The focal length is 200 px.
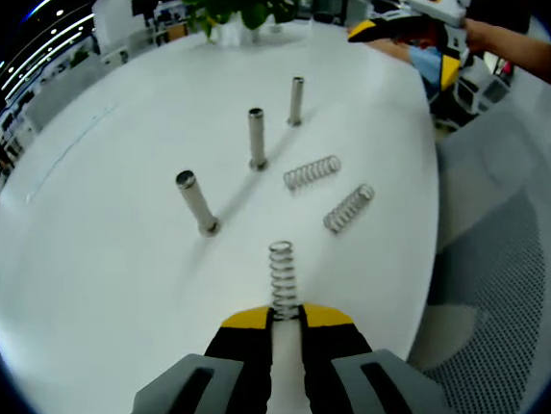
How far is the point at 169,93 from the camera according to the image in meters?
0.290

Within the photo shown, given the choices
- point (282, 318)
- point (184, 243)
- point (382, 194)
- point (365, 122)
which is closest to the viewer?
point (282, 318)

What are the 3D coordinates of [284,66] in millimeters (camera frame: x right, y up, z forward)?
(15, 286, 346)

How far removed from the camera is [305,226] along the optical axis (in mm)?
154

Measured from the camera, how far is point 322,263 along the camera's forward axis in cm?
13.8

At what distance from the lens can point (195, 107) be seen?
0.253 meters

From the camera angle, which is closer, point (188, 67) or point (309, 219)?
point (309, 219)

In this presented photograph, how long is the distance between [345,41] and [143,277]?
0.979m

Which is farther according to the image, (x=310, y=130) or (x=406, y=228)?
(x=310, y=130)

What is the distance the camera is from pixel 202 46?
517mm

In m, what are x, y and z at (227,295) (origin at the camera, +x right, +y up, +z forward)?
(-0.032, -0.058, 0.125)

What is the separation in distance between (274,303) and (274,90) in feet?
0.947

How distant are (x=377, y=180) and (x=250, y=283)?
0.150 metres

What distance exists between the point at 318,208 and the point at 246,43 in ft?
2.043

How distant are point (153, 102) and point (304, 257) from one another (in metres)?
0.348

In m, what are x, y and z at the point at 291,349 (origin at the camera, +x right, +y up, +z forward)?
(0.010, -0.090, 0.105)

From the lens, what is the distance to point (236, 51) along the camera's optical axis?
1.416 ft

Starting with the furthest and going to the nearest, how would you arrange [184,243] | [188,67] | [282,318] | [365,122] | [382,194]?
1. [188,67]
2. [365,122]
3. [382,194]
4. [184,243]
5. [282,318]

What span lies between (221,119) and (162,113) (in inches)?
4.42

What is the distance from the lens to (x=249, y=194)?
17.0cm

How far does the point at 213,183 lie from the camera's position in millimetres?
176

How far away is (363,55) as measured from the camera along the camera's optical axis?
1.599ft
